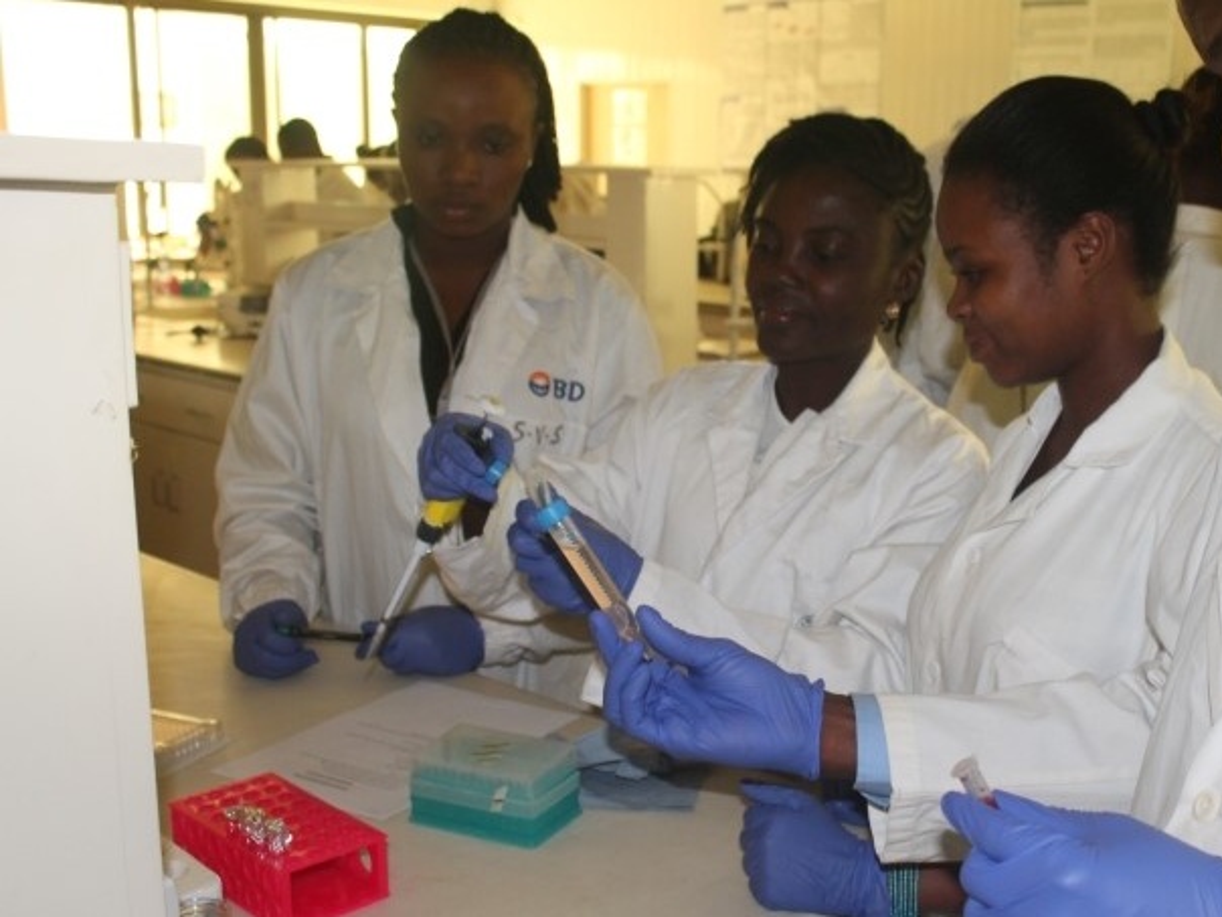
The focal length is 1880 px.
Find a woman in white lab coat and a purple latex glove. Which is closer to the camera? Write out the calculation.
Woman in white lab coat: pixel (775, 438), depth ≈ 178.9 cm
Purple latex glove: pixel (709, 699), depth ≈ 137.7 cm
Depths: 137.7 < 178.9
Closer: purple latex glove
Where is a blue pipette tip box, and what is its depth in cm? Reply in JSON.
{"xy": [496, 786], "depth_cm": 143.3}
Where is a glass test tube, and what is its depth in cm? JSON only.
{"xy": [581, 557], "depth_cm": 143.7}
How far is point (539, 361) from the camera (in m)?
2.02
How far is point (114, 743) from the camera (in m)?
0.99
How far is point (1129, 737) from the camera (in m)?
1.38
